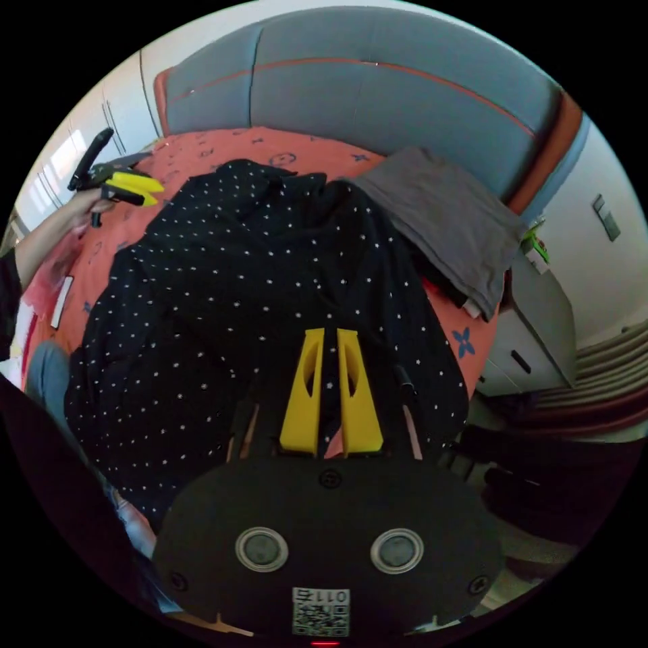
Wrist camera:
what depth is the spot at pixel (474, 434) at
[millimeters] ~520 millimeters
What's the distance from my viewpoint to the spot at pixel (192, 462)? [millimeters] ~163 millimeters
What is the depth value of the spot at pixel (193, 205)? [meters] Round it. ~0.29 meters
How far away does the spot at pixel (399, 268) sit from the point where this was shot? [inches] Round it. ~9 inches
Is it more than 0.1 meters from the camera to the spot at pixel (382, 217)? yes
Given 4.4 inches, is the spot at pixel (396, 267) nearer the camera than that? no
